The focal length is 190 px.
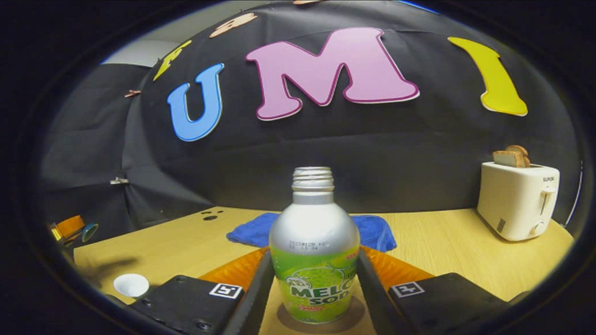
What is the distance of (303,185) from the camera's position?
0.116 m

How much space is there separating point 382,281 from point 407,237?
0.275 meters

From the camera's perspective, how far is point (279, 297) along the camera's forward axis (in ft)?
0.591

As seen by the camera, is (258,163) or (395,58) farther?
(258,163)

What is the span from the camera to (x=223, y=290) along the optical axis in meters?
0.065

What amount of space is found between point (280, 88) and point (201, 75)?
1.014 feet

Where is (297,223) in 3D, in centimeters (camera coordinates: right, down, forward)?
(-0.1, 3.9, 10.7)

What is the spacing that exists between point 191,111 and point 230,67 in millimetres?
206

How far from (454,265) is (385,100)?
0.388 metres

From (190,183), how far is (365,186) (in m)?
0.631

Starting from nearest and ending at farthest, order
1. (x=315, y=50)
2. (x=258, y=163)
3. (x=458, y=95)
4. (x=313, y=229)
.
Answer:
1. (x=313, y=229)
2. (x=458, y=95)
3. (x=315, y=50)
4. (x=258, y=163)

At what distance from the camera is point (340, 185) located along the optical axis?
45.6 centimetres

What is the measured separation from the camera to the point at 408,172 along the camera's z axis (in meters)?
0.377

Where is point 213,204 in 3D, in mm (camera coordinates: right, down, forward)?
(-331, 157, 652)

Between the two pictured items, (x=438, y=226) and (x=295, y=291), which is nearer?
(x=295, y=291)

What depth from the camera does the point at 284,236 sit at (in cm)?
10.5

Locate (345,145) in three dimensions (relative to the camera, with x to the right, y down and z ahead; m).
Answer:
(0.111, -0.060, 0.419)

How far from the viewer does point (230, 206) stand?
623 millimetres

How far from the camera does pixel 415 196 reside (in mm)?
382

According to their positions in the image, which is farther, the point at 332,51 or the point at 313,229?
the point at 332,51

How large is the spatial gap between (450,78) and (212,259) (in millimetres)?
683

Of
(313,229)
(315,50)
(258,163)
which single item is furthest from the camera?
(258,163)

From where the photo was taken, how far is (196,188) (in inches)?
25.14
